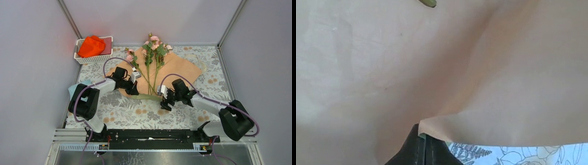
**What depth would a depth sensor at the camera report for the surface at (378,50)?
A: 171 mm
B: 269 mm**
A

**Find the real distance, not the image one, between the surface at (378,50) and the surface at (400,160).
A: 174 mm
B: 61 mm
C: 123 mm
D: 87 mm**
D

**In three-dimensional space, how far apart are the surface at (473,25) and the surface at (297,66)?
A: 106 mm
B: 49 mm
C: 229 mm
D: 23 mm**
A

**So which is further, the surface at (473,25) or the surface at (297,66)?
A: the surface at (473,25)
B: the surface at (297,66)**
A

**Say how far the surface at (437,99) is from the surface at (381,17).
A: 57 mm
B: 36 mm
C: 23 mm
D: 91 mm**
A

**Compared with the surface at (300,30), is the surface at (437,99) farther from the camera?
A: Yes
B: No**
A

